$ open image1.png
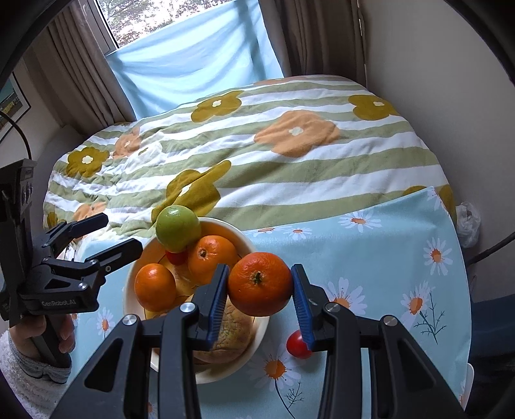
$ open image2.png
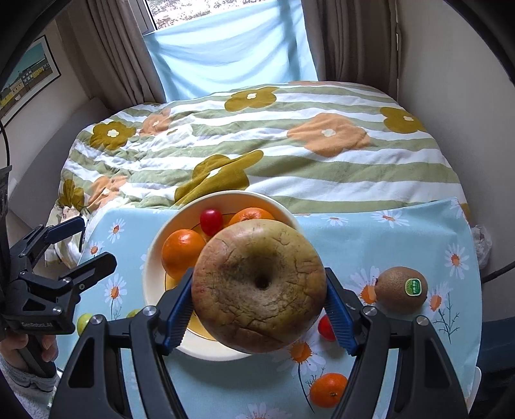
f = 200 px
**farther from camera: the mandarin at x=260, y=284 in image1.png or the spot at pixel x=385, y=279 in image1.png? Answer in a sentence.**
The spot at pixel x=385, y=279 in image1.png, it's more distant.

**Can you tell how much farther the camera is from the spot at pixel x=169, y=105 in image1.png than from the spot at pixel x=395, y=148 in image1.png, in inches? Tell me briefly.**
Looks like 28.7 inches.

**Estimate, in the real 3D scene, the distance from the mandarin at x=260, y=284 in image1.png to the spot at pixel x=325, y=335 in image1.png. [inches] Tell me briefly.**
About 1.7 inches apart.

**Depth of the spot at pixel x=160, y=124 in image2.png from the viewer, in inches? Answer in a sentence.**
The spot at pixel x=160, y=124 in image2.png sits about 36.7 inches away.

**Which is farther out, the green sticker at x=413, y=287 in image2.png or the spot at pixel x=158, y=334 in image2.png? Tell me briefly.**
Farther: the green sticker at x=413, y=287 in image2.png

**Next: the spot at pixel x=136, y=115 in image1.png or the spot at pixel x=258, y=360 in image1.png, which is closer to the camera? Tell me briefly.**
Going with the spot at pixel x=258, y=360 in image1.png.

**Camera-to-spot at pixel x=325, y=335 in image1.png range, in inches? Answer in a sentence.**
The camera is 2.5 inches from the spot at pixel x=325, y=335 in image1.png.

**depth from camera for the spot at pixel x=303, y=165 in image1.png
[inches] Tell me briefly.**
21.2 inches from the camera.

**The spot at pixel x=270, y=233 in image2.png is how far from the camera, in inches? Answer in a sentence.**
I'd estimate 3.6 inches.

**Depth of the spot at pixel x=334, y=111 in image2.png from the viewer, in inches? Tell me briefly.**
Around 26.9 inches.

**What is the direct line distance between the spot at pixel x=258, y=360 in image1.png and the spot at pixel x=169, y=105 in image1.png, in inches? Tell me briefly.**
Roughly 62.1 inches.

